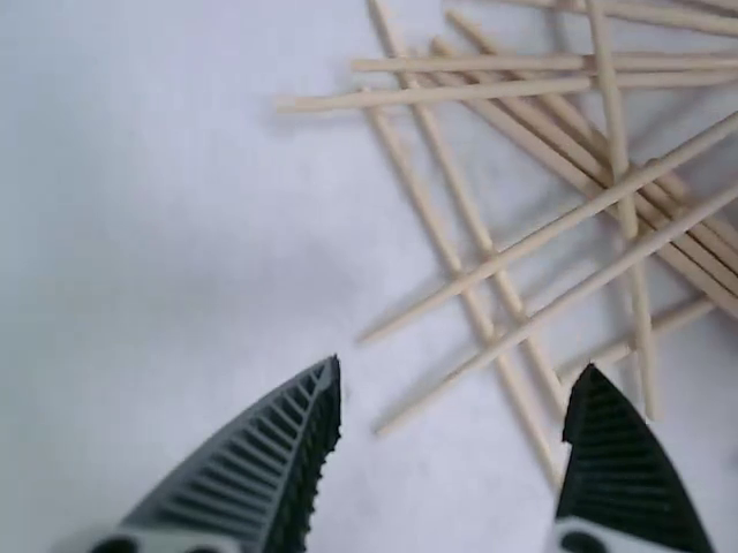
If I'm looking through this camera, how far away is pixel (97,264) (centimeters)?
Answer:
about 22.7 centimeters
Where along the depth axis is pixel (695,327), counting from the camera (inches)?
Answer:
about 7.7 inches
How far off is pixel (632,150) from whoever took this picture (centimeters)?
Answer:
about 19.6 centimeters
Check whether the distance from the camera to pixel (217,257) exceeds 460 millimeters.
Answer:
no
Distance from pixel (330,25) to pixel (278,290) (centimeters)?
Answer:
about 11.0 centimeters
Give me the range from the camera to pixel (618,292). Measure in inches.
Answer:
about 7.8 inches
